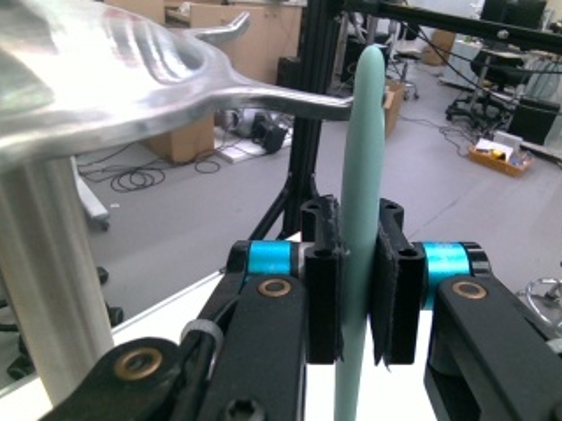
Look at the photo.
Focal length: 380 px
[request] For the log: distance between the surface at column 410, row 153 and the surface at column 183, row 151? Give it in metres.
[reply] 1.55 metres
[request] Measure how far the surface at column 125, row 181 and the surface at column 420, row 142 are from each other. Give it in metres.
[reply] 2.09 metres
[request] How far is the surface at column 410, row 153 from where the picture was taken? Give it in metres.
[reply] 2.68 metres
